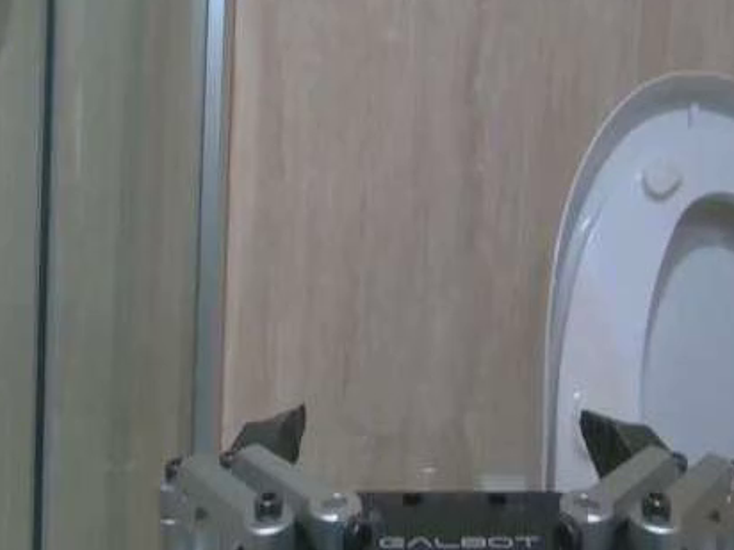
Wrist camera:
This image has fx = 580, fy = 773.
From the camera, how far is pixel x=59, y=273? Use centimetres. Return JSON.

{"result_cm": 49.6}

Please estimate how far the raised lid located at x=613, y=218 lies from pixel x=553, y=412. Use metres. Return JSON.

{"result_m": 0.160}

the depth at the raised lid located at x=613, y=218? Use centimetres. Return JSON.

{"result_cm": 56.0}

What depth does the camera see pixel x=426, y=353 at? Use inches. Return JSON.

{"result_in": 32.6}

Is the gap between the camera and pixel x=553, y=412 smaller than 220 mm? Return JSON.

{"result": false}

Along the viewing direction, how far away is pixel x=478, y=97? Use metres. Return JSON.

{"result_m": 0.829}

